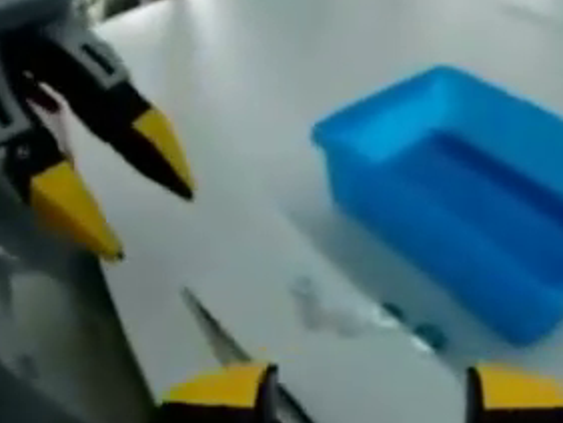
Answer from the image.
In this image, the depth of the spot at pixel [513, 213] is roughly 23cm.
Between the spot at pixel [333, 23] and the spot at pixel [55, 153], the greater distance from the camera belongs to the spot at pixel [333, 23].
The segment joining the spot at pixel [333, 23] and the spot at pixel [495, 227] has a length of 36cm.
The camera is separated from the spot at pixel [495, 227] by 23cm.
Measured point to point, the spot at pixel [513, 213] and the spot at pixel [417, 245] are 8cm apart.
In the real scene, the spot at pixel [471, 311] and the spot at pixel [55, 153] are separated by 21cm, point to point.
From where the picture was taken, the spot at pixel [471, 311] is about 20cm away.
